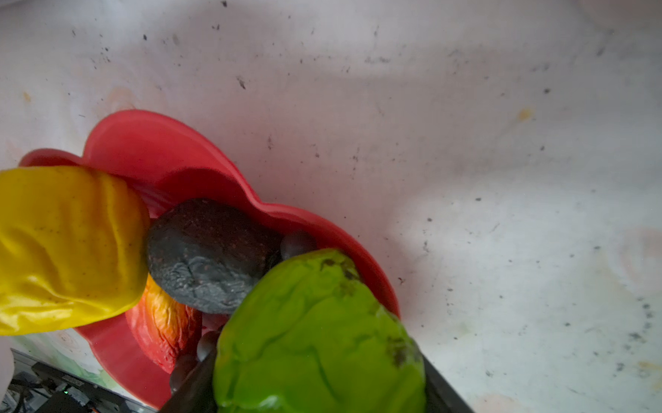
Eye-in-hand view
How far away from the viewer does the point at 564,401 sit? 16.3 cm
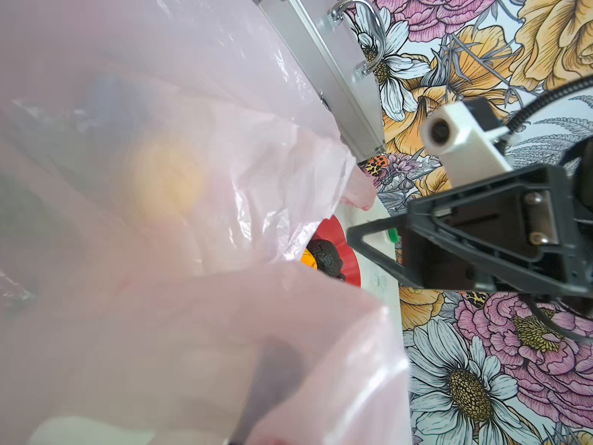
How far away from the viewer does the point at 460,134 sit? 19.6 cm
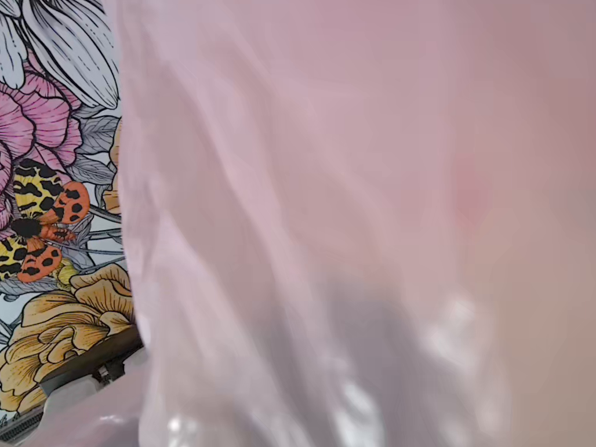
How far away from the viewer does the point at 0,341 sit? 55.0 cm
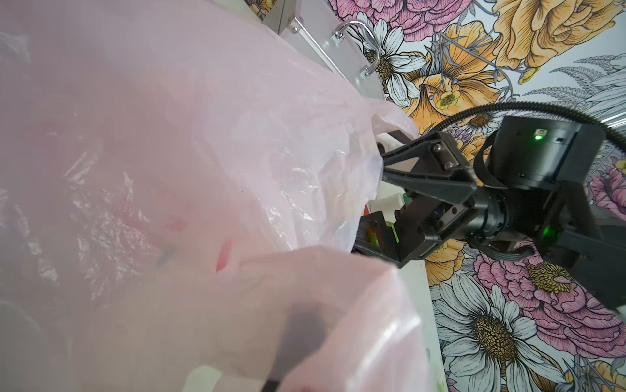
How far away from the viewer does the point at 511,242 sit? 22.7 cm
